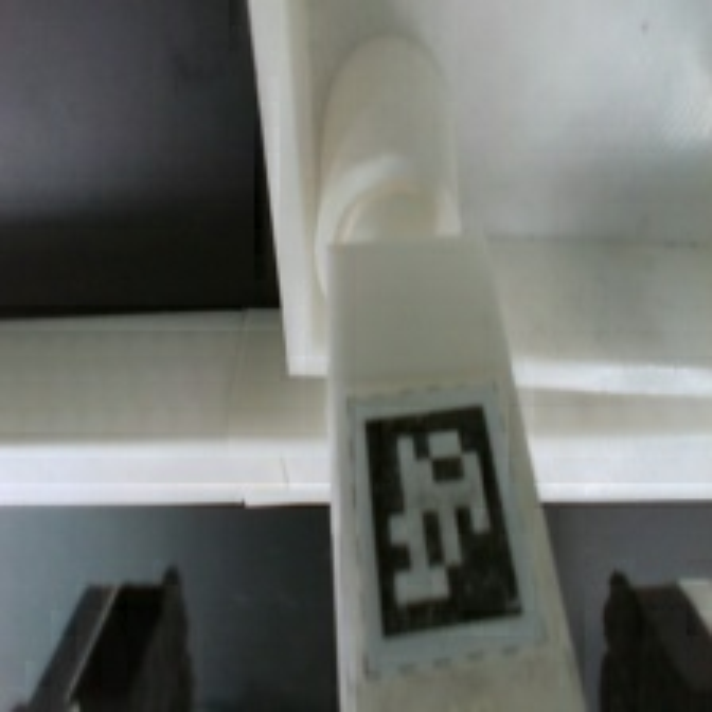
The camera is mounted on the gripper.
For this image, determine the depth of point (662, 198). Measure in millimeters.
about 136mm

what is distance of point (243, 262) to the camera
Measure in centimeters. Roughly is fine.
about 15cm

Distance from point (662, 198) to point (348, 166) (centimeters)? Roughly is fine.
about 9cm

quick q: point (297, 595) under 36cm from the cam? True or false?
true

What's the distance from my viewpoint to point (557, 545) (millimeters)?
about 229mm

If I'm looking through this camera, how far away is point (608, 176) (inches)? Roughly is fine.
about 5in

